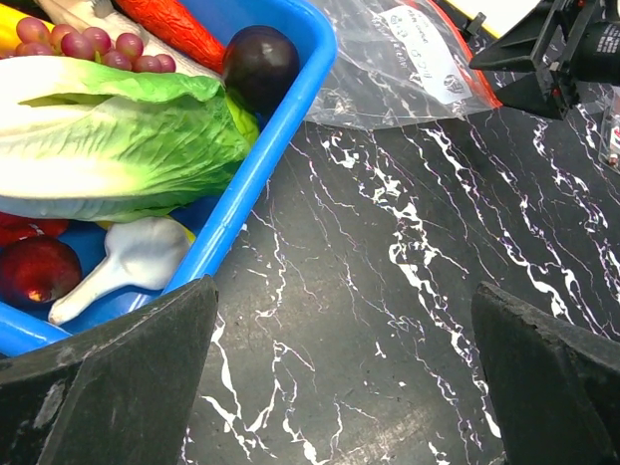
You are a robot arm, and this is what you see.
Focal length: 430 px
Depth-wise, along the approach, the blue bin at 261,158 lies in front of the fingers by 12.8 centimetres.
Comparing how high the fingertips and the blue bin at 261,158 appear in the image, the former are lower.
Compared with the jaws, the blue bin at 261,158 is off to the left.
